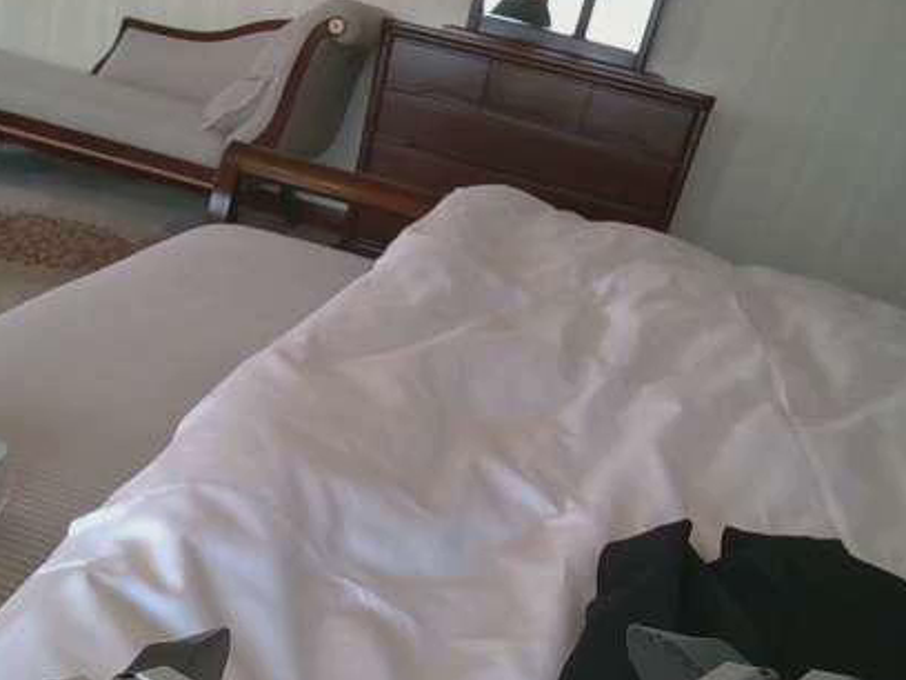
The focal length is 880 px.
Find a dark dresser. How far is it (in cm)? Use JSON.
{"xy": [471, 110], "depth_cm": 303.6}
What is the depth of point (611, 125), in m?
2.958
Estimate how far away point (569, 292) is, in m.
1.173
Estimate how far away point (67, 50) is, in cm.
372.8
